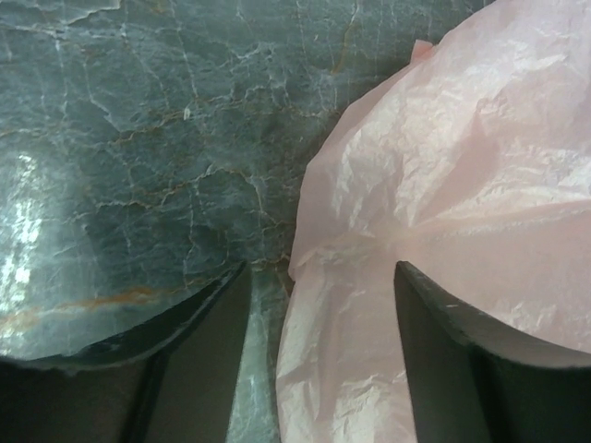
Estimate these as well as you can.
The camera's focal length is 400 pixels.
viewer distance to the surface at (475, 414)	6.8 cm
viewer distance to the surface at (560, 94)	12.0 cm
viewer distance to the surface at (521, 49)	12.0 cm
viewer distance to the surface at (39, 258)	12.8 cm
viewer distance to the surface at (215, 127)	14.4 cm
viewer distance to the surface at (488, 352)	6.9 cm
